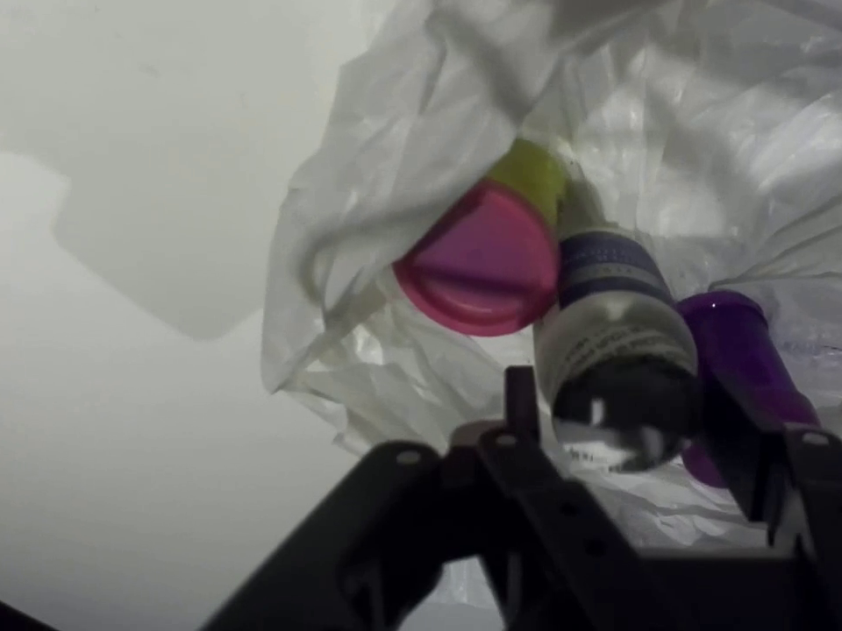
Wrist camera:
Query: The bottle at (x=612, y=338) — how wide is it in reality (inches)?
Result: 1.8
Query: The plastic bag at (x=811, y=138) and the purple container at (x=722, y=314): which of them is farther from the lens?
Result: purple container
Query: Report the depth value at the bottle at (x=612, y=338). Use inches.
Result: 6.9
